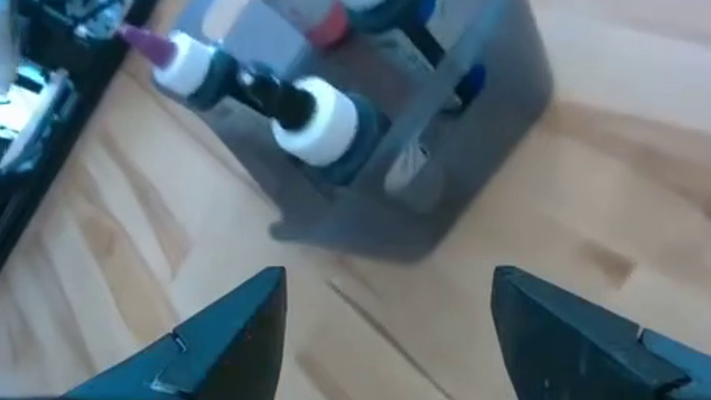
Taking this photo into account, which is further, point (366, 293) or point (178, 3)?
point (178, 3)

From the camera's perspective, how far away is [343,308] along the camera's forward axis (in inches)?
10.30

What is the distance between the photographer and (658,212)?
0.19 m

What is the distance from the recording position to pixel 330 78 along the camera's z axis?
31.8 centimetres

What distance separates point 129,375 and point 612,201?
0.19m

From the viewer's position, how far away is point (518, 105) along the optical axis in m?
0.21

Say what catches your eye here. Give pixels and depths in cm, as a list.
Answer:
- tub (456, 115): 19.0 cm

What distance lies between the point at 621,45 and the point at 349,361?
0.626 feet

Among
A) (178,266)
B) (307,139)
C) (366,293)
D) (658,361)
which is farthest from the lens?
(178,266)

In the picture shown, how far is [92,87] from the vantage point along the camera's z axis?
53.7 centimetres

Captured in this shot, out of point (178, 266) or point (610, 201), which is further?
point (178, 266)

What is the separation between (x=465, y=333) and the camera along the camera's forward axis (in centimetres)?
21.8

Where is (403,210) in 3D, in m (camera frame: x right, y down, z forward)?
(0.019, 0.004, 0.202)

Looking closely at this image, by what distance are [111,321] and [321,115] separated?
0.31m

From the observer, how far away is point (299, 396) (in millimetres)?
260

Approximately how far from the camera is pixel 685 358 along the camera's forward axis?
66 mm

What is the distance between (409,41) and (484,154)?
0.06 meters

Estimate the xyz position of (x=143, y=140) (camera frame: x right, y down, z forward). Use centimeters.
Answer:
(-19.0, -5.3, 45.3)
